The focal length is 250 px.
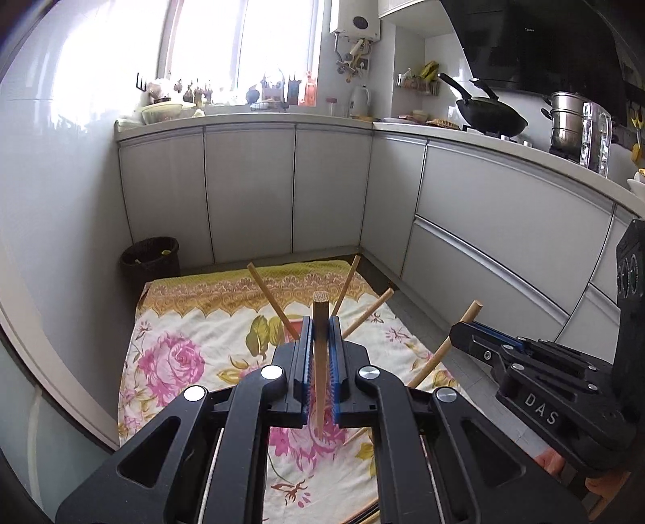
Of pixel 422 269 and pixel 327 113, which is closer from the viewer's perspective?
pixel 422 269

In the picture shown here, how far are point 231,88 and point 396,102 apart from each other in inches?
42.03

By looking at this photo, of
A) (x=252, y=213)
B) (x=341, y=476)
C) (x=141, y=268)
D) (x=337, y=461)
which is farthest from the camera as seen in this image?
(x=252, y=213)

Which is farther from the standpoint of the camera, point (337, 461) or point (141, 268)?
point (141, 268)

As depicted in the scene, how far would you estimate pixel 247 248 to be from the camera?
1.183m

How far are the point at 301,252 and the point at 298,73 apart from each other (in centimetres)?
123.9

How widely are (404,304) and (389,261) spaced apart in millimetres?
223

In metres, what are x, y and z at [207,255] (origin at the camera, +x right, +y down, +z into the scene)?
(-0.556, -0.040, 1.110)

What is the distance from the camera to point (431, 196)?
0.876m

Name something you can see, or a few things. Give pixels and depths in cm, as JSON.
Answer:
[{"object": "wooden chopstick", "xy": [321, 363], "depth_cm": 12.1}]

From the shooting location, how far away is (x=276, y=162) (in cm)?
103.0

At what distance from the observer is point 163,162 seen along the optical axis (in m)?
0.822

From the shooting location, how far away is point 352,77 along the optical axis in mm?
1387

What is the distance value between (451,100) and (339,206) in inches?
39.75

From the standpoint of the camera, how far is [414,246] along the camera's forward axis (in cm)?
101.8

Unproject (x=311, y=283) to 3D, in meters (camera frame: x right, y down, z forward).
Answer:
(-0.032, 0.053, 0.664)

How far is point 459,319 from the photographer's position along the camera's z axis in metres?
0.824

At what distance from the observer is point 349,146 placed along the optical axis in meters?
1.122
